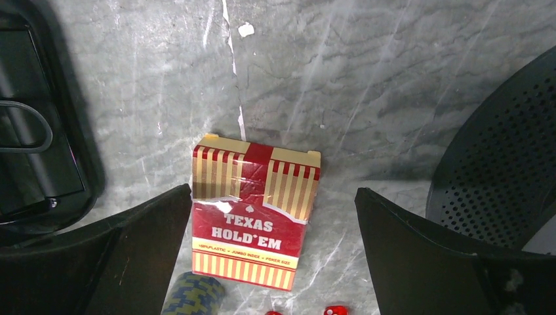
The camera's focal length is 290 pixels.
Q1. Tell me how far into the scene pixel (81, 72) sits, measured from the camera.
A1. Approx. 15.2 centimeters.

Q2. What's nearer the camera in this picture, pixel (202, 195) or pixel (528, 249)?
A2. Pixel (528, 249).

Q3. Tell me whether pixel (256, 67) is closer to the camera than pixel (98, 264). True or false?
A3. False.

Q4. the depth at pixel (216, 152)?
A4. Approx. 14.3 centimeters.

